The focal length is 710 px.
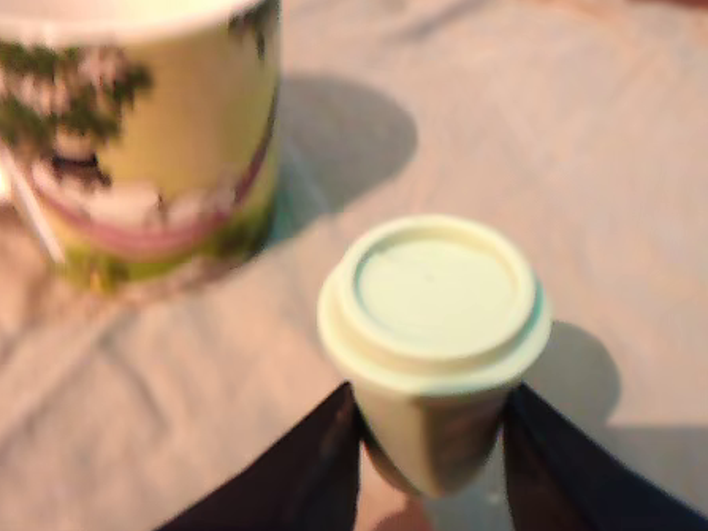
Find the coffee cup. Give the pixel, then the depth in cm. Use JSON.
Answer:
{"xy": [116, 97], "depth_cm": 15.7}

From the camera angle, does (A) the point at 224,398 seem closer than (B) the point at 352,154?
Yes

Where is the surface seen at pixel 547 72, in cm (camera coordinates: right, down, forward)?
(8.6, -8.6, 31.0)

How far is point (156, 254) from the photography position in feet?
0.629

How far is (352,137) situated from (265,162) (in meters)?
0.072

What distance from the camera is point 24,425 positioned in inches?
6.68

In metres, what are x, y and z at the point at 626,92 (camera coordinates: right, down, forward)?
(0.117, -0.074, 0.299)

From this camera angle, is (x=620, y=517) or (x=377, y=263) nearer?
(x=620, y=517)

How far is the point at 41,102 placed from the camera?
15.8cm

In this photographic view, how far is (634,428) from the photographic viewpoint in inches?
6.90

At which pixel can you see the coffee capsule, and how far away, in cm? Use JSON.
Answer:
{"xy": [434, 335], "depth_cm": 9.8}

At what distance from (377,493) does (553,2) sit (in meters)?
0.287

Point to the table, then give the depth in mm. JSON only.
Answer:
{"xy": [678, 175], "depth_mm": 257}

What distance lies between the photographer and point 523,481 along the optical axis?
0.342 ft

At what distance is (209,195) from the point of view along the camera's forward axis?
0.187 meters

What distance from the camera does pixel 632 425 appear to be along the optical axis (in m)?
0.176

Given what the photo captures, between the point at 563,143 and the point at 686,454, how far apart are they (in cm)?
13.6

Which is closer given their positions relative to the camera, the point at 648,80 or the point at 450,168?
the point at 450,168

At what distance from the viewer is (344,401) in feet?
0.389

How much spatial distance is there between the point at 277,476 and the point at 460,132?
0.201m
